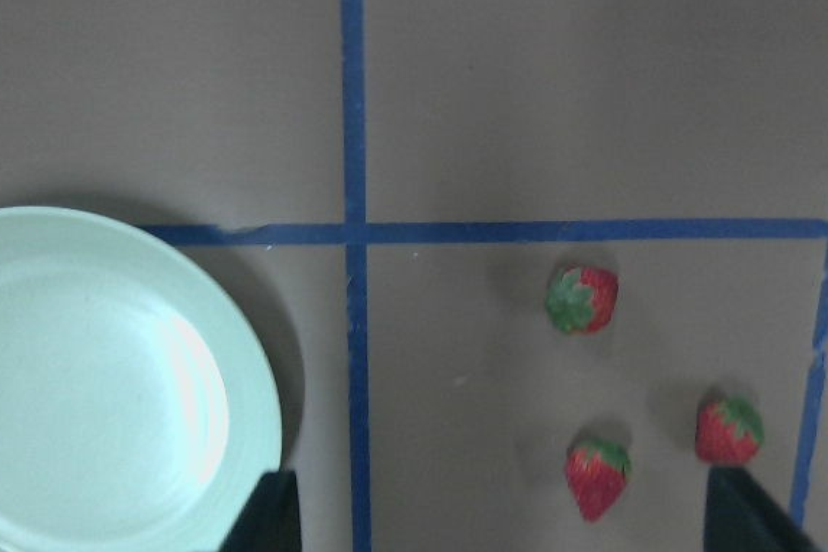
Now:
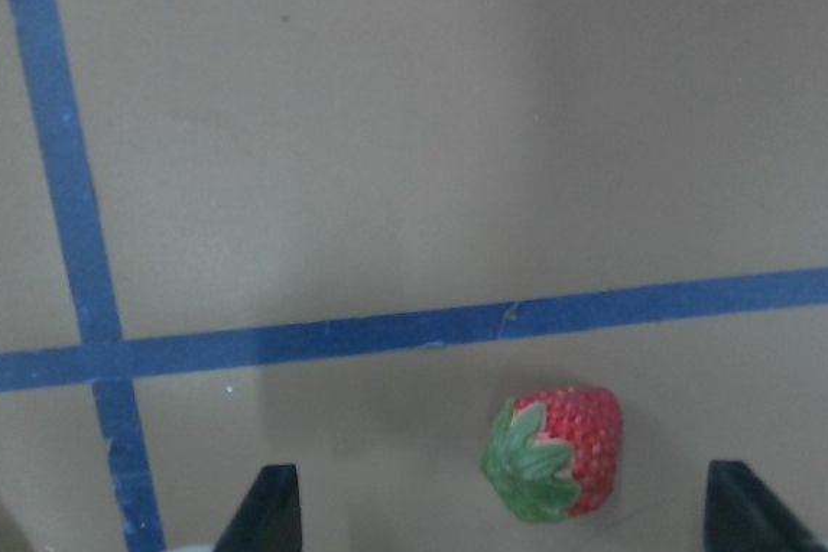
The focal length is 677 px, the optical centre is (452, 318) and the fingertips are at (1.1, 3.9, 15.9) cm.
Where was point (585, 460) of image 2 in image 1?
[599, 297]
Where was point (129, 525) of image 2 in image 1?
[351, 326]
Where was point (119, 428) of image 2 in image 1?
[355, 271]
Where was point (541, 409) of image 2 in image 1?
[578, 270]
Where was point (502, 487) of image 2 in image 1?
[555, 310]
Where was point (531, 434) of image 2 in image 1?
[572, 282]
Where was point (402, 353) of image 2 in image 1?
[506, 243]
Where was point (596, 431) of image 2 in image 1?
[605, 286]
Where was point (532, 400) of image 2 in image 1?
[574, 267]
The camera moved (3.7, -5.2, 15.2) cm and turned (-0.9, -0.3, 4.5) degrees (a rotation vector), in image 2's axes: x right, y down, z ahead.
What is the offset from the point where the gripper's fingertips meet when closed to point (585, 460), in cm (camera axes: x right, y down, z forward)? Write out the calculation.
Match in image 1: (599, 297)
Lens distortion: small
Without the rotation = (599, 297) rotated by (0.9, 0.3, -4.5) degrees = (600, 275)
Disparity in y = 275 − 460 = -185 px
Pixels from centre = 275 − 318 = -43 px
Depth = (focal length × move down − pixels from centre × move ahead) / disparity = (677 × (-5.2) − (-43) × 15.2) / (-185) = (-3520.4 − (-653.6)) / (-185) = -2866.8 / (-185) = 15.5 cm
Right of the camera = (x − centre x) × depth / focal length = (585 − 452) × 15.5 / 677 = 3.0 cm
Down from the camera = (y − centre y) × depth / focal length = (460 − 318) × 15.5 / 677 = 3.3 cm
From the fingertips = (right, down, depth) − fingertips = (3.0, 3.3, 15.5) − (1.1, 3.9, 15.9) = (1.9, -0.6, -0.4) cm
Between the fingers? yes
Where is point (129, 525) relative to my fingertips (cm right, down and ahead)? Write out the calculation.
Match in image 1: (351, 326)
Lens distortion: small
Without the rotation = (351, 326) rotated by (0.9, 0.3, -4.5) degrees = (355, 323)
Disparity in x = 355 − 129 = 226 px
Pixels from centre = 355 − 452 = -97 px
Depth = (focal length × move right − pixels from centre × move ahead) / disparity = (677 × 3.7 − (-97) × 15.2) / 226 = (2504.9 − (-1474.4)) / 226 = 3979.3 / 226 = 17.6 cm
Right of the camera = (x − centre x) × depth / focal length = (129 − 452) × 17.6 / 677 = -8.4 cm
Down from the camera = (y − centre y) × depth / focal length = (525 − 318) × 17.6 / 677 = 5.4 cm
From the fingertips = (right, down, depth) − fingertips = (-8.4, 5.4, 17.6) − (1.1, 3.9, 15.9) = (-9.5, 1.5, 1.7) cm
Between the fingers? no
